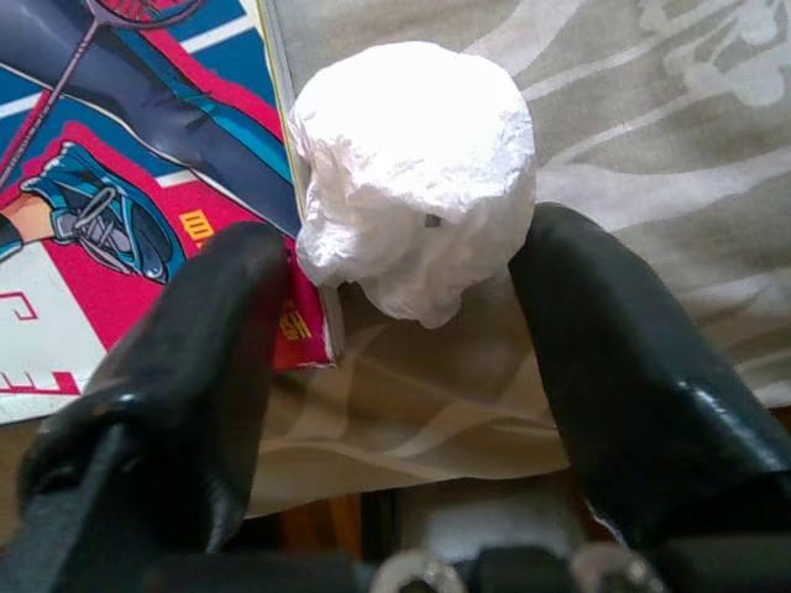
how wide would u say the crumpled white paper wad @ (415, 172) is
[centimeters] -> 4.0
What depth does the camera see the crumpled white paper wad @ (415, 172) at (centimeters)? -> 7.5
